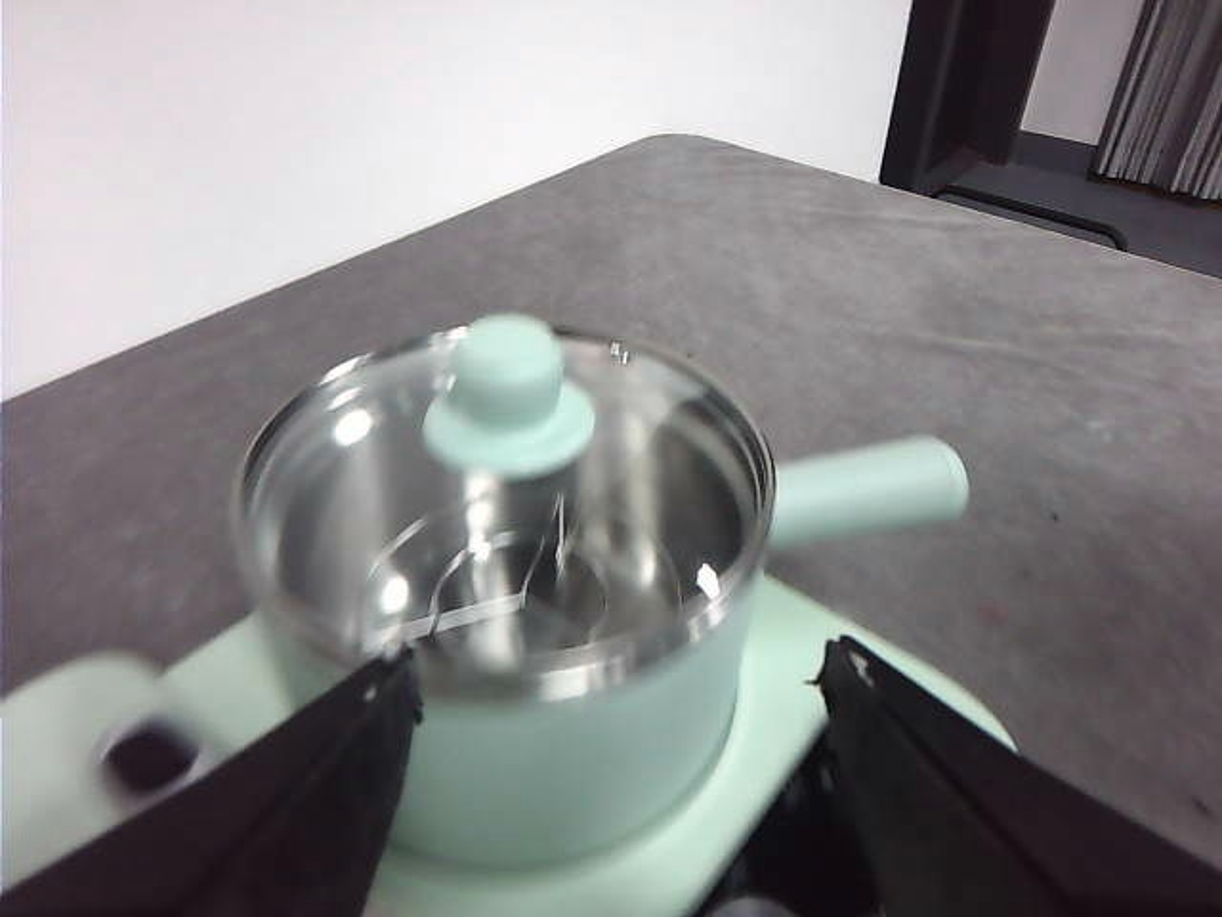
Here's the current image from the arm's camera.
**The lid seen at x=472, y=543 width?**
The estimated width of the lid seen at x=472, y=543 is 10.3cm.

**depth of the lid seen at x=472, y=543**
The depth of the lid seen at x=472, y=543 is 27.4cm.

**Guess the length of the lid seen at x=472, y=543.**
Tip to tip, the lid seen at x=472, y=543 measures about 15.0cm.

